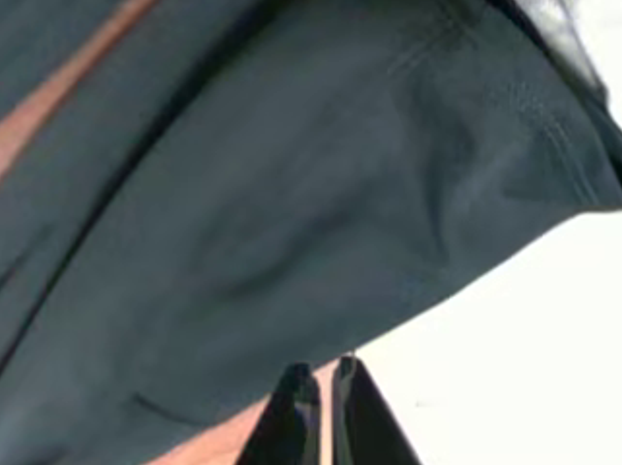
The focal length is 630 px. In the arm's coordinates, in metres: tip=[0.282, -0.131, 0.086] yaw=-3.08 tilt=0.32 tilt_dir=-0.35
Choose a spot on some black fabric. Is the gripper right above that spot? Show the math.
Black fabric: pixel (328, 140)
Going straight down, the gripper lands at: (417, 203)
Error right in the picture ~ -0.028 m
Error up in the picture ~ 0.017 m
Picture right, in the arm's axes = (cos(yaw), sin(yaw)) = (cos(-3.08), sin(-3.08)) = (-0.998, -0.062)
Picture up, in the arm's axes = (-sin(yaw), cos(yaw)) = (0.062, -0.998)
Move = error right * picture right + error up * picture up = -0.028 * (-0.998, -0.062) + 0.017 * (0.062, -0.998) = (0.029, -0.015) m
New position = tip + move = (0.282, -0.131) + (0.029, -0.015) = (0.311, -0.146) m
Distance to move = sqrt(0.029**2 + (-0.015)**2) = 0.033 m
Lined up (within 0.02 m)? 0.033 >= 0.02, so no
